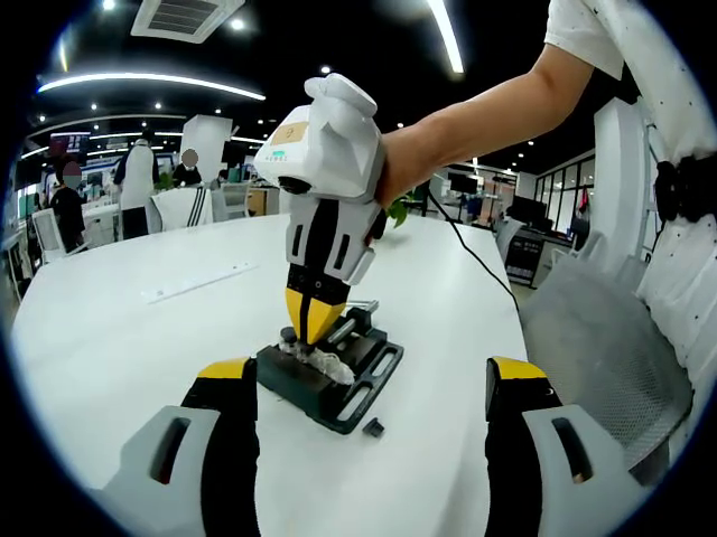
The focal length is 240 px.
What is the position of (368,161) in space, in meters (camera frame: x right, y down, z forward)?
(0.000, -0.067, 0.152)

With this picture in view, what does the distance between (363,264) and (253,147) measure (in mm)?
6591

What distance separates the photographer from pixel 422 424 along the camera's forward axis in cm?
18.7

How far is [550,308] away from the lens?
32.7cm

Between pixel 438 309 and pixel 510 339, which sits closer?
pixel 510 339

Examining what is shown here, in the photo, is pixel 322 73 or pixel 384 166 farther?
pixel 322 73

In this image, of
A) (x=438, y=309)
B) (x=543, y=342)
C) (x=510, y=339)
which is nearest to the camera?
(x=543, y=342)

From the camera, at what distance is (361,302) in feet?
1.198

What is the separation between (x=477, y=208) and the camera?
4.632 m

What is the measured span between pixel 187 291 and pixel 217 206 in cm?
83.5

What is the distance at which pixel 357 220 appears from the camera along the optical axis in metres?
0.178

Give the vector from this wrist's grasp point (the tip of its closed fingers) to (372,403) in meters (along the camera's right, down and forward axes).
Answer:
(0.001, 0.089, 0.096)

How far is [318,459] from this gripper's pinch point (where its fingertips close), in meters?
0.118

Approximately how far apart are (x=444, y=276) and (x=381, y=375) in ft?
1.357

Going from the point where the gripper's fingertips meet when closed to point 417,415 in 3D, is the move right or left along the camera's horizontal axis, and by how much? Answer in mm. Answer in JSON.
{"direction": "right", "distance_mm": 46}

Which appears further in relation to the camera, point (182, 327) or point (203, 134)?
point (203, 134)

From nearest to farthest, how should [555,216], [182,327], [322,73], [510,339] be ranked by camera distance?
[182,327]
[510,339]
[322,73]
[555,216]

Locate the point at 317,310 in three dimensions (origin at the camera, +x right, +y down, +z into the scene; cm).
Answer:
(-4.2, 4.2, 19.3)

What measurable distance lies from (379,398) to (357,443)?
0.062 meters

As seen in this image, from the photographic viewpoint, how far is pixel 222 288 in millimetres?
397

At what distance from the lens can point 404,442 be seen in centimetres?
16.6

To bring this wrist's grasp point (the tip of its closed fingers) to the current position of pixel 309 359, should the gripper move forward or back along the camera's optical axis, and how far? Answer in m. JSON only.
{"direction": "forward", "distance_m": 0.086}

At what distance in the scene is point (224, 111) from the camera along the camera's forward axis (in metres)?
3.804

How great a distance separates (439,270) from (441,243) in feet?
1.351

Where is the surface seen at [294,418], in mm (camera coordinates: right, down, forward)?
(-70, 150, 179)

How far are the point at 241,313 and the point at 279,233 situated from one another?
1.944 feet

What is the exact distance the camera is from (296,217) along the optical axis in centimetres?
20.1
